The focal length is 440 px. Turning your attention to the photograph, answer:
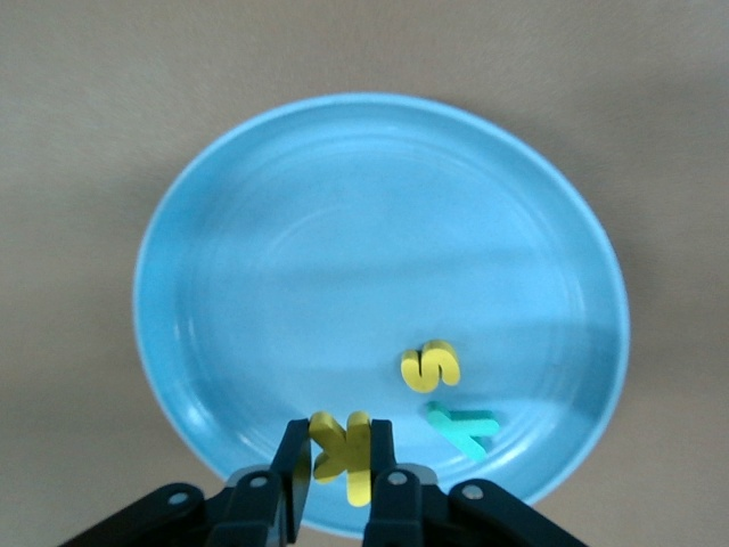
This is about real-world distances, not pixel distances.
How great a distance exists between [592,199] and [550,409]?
89mm

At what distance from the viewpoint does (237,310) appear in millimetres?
197

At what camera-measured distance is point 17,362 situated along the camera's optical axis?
23.5 centimetres

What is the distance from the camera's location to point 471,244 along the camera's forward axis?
17.3 cm

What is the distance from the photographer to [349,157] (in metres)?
0.165

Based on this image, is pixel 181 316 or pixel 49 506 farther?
pixel 49 506

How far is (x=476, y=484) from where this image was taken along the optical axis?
11.1 cm

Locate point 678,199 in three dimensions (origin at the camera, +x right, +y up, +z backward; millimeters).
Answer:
(116, 29, -164)

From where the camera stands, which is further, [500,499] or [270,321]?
[270,321]

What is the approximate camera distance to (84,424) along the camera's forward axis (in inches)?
9.57

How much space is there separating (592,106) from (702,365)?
11.8cm

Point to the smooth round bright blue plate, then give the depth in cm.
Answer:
(343,228), 17.9 cm

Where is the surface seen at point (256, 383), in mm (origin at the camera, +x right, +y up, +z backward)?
(-53, -50, -210)

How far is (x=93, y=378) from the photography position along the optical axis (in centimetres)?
23.1

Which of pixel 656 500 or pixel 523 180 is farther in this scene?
pixel 656 500

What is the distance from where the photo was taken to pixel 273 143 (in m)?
0.162

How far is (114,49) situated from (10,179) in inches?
3.18

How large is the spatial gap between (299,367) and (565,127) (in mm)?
149
